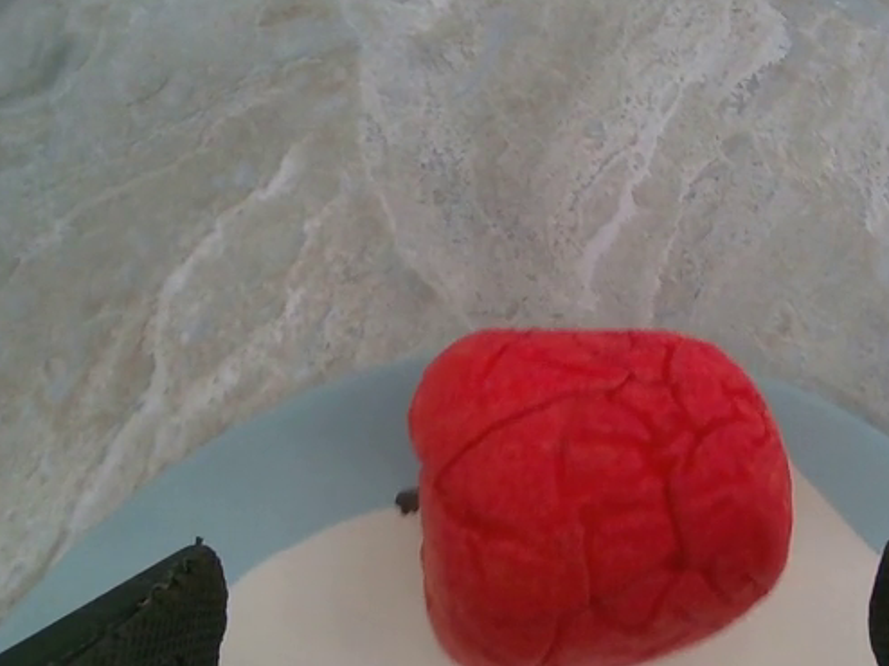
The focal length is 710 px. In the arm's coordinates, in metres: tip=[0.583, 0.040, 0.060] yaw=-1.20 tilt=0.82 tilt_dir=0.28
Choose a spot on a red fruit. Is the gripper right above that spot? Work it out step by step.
Red fruit: at (596, 497)
Going straight down, the gripper lands at: (549, 580)
Gap right in the picture: about 0.006 m
Gap up in the picture: about 0.010 m
Picture right, in the arm's axes = (cos(yaw), sin(yaw)) = (cos(-1.20), sin(-1.20)) = (0.362, -0.932)
Picture up, in the arm's axes = (-sin(yaw), cos(yaw)) = (0.932, 0.362)
Move = gap right * picture right + gap up * picture up = 0.006 * (0.362, -0.932) + 0.010 * (0.932, 0.362) = (0.011, -0.002) m
Goal = tip + move = (0.583, 0.040) + (0.011, -0.002) = (0.594, 0.038) m
Distance to move = sqrt(0.011^2 + (-0.002)^2) = 0.011 m
Lined up (within 0.02 m)? 0.011 < 0.02, so yes
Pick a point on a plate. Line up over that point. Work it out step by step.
Plate: at (272, 488)
Going straight down, the gripper lands at: (549, 580)
Gap right in the picture: about -0.052 m
Gap up in the picture: about 0.019 m
Picture right, in the arm's axes = (cos(yaw), sin(yaw)) = (cos(-1.20), sin(-1.20)) = (0.362, -0.932)
Picture up, in the arm's axes = (-sin(yaw), cos(yaw)) = (0.932, 0.362)
Move = gap right * picture right + gap up * picture up = -0.052 * (0.362, -0.932) + 0.019 * (0.932, 0.362) = (-0.001, 0.055) m
Goal = tip + move = (0.583, 0.040) + (-0.001, 0.055) = (0.582, 0.095) m
Distance to move = sqrt((-0.001)^2 + 0.055^2) = 0.055 m
Lined up already (within 0.02 m)? 0.055 >= 0.02, so no
